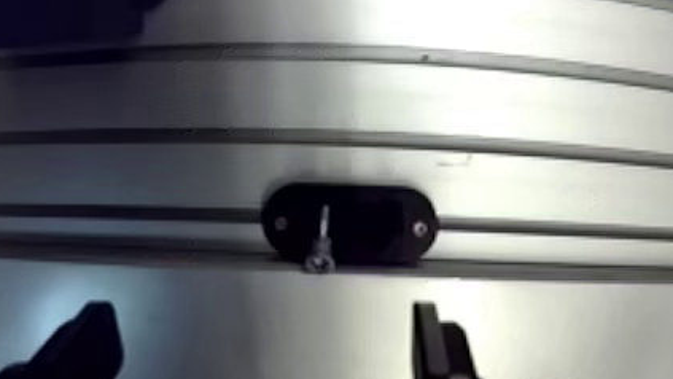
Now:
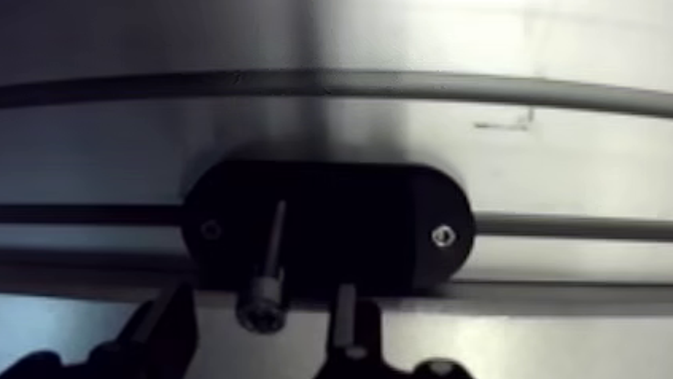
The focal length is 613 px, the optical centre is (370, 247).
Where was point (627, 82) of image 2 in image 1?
[529, 137]
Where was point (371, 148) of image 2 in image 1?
[377, 177]
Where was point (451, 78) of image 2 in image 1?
[424, 137]
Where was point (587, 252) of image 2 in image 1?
[509, 242]
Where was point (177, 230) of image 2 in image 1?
[259, 224]
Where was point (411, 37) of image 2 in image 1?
[400, 113]
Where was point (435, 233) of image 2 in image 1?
[415, 227]
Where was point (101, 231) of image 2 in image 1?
[202, 227]
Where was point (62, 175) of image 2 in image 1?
[179, 189]
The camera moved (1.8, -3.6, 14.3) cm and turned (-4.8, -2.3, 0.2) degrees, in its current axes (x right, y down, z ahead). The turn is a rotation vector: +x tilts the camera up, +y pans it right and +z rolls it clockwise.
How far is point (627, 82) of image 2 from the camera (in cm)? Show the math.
Match in image 1: (529, 137)
Lens distortion: too large to triangulate
Depth ~ 19.1 cm
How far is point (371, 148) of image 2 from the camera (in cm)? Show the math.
Match in image 1: (377, 177)
Lens distortion: small
With the camera's turn undone = (377, 177) rotated by (4.8, 2.3, -0.2) degrees = (402, 124)
Parallax in x = 402 - 371 = 31 px
Pixels from centre = 402 - 370 = 32 px
Depth = (focal length * move right - pixels from centre * move ahead) / parallax = (613 * 1.8 - 32 * 14.3) / 31 = (1103.4 - 457.6) / 31 = 645.8 / 31 = 20.8 cm
